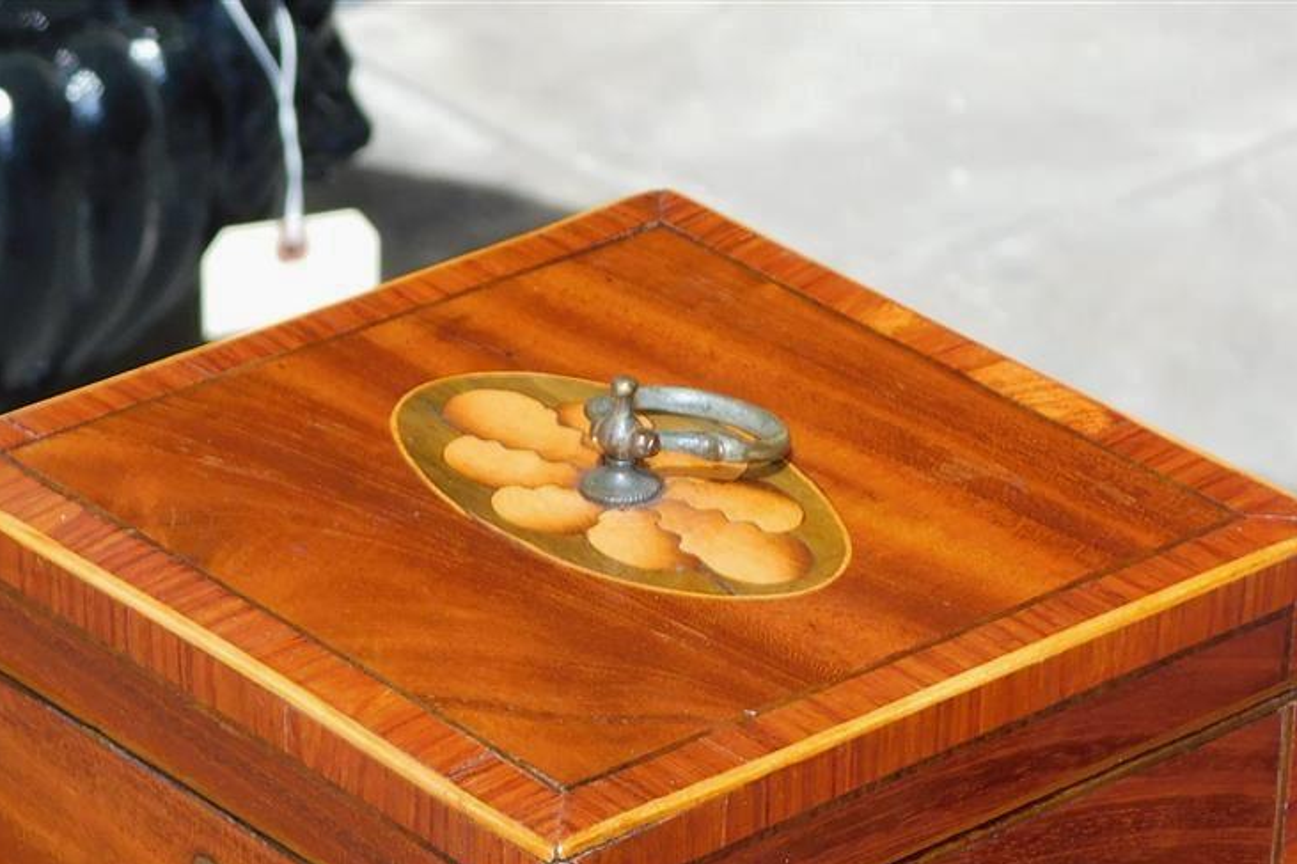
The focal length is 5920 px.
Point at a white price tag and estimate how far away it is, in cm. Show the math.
Position in the image: (286, 275)
Edge pixels: (204, 298), (380, 240)
Apparent size = √((380 - 204)² + (298 - 240)²) = 185 px
Real size ≈ 3.0 cm
Distance from the camera = focal length × real size / apparent size = 5920 × 3.0 / 185 = 96.0 cm
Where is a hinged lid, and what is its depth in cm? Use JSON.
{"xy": [607, 620], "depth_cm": 69.7}
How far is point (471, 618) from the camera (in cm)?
69.5
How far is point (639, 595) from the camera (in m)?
0.703
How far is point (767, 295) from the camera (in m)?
0.779
